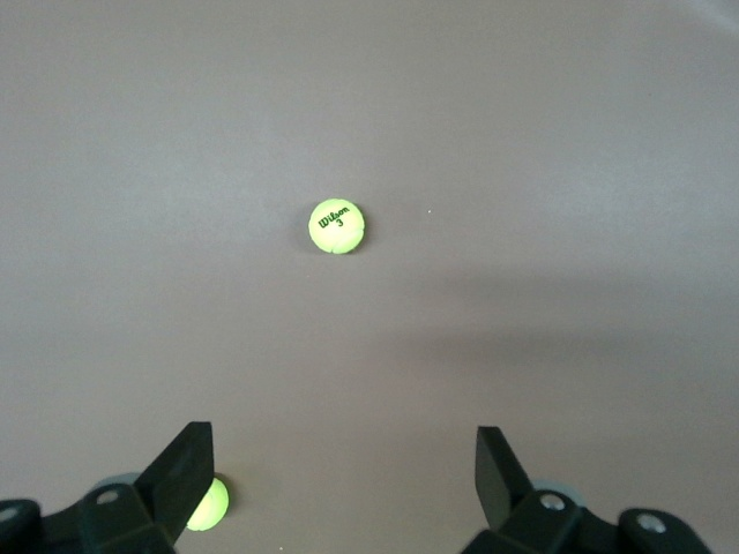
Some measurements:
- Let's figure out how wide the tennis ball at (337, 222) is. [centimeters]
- About 6.8 centimetres across.
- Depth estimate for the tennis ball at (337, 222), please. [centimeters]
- Looks like 53.8 centimetres.
